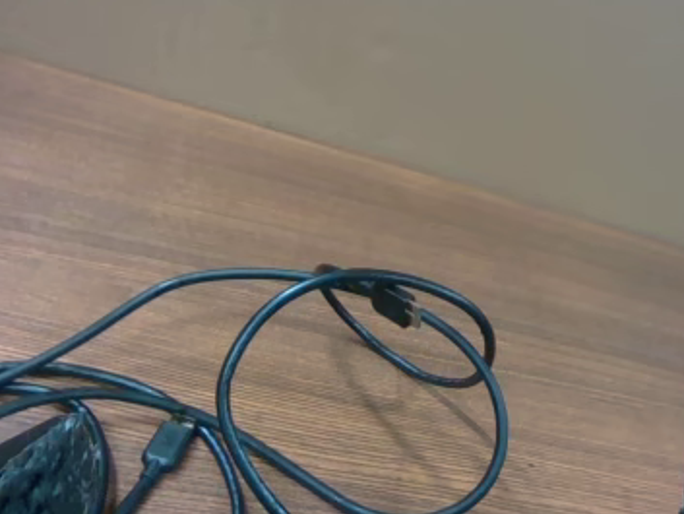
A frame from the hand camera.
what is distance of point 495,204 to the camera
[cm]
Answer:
approximately 60.2 cm
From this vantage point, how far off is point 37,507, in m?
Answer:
approximately 0.087 m
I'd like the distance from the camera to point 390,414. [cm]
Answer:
approximately 34.2 cm
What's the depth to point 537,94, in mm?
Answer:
approximately 576 mm
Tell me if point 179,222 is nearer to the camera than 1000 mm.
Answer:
yes
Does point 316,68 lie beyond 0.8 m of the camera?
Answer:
no
